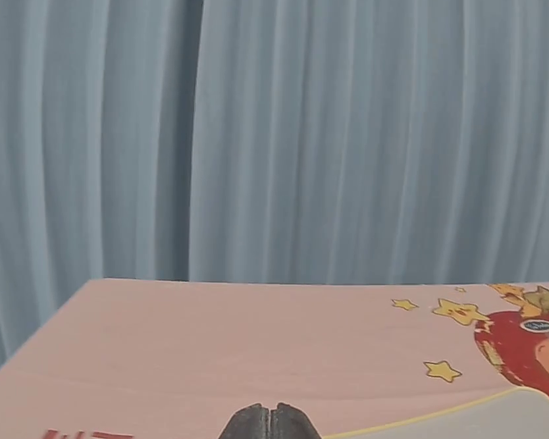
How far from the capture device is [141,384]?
0.846 ft

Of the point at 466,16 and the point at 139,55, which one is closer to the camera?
the point at 139,55

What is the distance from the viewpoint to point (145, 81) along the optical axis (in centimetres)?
86.4

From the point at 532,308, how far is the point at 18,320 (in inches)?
56.66

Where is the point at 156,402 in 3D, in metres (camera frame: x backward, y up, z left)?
(-0.239, -0.144, 0.093)

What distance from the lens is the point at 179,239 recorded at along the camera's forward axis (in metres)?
0.968

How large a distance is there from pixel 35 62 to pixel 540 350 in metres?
1.290

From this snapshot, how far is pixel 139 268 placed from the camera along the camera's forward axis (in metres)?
0.976

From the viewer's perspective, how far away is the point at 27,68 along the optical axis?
83.5 cm

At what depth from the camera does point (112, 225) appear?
945mm

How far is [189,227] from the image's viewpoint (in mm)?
920

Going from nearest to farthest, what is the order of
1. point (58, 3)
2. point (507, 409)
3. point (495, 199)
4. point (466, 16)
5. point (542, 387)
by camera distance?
1. point (507, 409)
2. point (542, 387)
3. point (58, 3)
4. point (466, 16)
5. point (495, 199)

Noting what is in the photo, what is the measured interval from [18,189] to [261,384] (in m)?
1.057

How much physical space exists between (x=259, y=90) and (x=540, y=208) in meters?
1.097

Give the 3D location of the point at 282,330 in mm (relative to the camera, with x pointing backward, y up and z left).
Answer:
(-372, -124, -10)

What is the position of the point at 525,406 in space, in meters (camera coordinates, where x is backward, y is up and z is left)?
(-0.237, -0.161, -0.224)

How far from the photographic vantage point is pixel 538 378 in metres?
0.279

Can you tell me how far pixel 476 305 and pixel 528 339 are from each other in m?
0.106

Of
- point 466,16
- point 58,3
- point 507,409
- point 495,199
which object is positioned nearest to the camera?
point 507,409

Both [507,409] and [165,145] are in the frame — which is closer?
[507,409]

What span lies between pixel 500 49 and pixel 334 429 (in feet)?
4.105

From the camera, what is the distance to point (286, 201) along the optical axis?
1.008 meters

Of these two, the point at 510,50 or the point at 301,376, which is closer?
the point at 301,376
